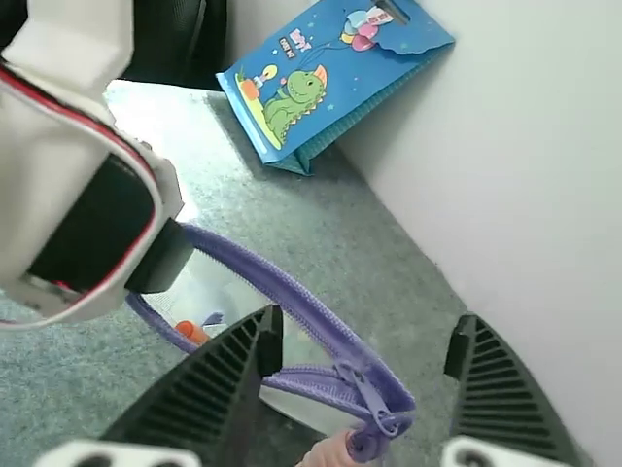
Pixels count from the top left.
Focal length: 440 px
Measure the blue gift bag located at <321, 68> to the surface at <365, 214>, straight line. 196 millimetres.
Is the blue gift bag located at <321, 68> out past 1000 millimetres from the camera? No.
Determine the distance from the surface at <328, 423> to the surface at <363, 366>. 206 millimetres.
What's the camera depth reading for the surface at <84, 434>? 276 millimetres.
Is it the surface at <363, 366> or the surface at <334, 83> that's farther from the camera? The surface at <334, 83>.
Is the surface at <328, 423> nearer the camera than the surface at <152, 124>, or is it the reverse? The surface at <328, 423>.
